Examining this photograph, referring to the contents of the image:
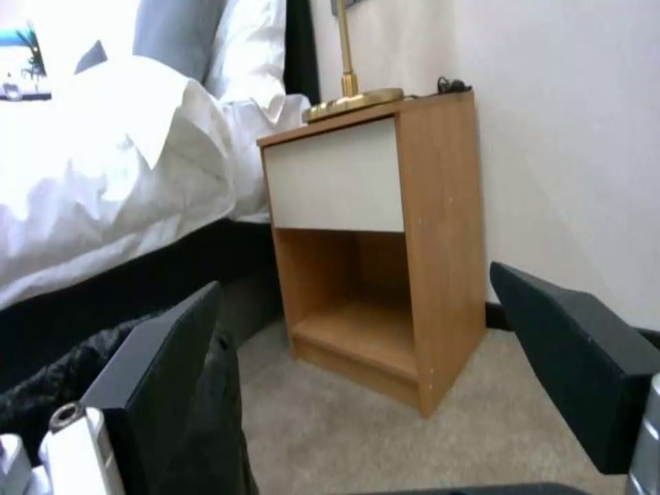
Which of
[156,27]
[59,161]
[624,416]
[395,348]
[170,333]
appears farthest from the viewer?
[156,27]

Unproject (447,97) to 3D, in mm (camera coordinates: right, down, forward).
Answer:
(227, -212, 653)

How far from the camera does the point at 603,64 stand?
601mm

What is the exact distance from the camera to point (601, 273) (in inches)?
26.23

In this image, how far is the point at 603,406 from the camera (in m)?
0.077

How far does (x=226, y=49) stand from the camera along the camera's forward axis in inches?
37.20

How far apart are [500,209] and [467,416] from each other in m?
0.362

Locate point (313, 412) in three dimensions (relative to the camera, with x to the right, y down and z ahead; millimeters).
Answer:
(-35, 264, 706)

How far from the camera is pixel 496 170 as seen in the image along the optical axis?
761 mm

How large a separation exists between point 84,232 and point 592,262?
0.948 meters

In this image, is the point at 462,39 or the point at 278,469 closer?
the point at 278,469

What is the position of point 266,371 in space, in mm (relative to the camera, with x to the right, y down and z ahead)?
(-163, 246, 871)

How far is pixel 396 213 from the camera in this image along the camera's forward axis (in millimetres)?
578

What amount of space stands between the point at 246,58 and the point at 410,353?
724 millimetres

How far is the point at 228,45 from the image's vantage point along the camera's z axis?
94.4cm

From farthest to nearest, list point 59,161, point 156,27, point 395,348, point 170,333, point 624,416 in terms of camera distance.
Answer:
point 156,27, point 395,348, point 59,161, point 170,333, point 624,416

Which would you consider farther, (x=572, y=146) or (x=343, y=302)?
(x=343, y=302)

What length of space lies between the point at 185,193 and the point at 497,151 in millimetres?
672

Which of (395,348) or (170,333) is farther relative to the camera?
(395,348)

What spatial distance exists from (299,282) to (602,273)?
2.157 feet

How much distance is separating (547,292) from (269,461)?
0.618 metres

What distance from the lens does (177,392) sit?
95 millimetres

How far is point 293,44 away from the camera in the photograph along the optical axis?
1020 millimetres
